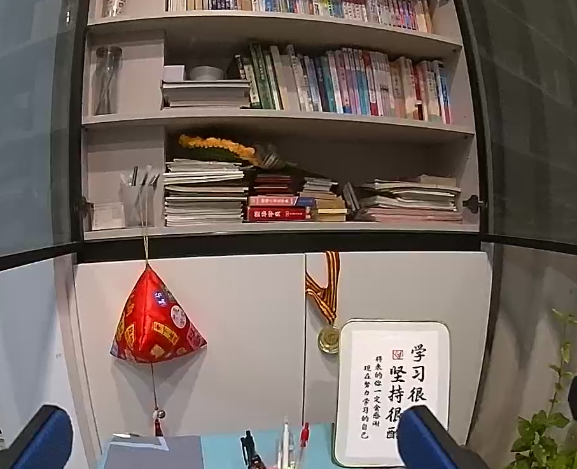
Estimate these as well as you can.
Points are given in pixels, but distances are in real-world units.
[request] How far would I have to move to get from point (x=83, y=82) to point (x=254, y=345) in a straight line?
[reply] 29.1 inches
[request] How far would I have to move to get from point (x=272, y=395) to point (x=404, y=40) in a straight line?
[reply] 40.1 inches
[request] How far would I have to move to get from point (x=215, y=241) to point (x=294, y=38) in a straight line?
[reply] 24.0 inches
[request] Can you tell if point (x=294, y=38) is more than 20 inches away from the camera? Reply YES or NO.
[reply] YES
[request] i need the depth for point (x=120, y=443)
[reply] 22.4 inches
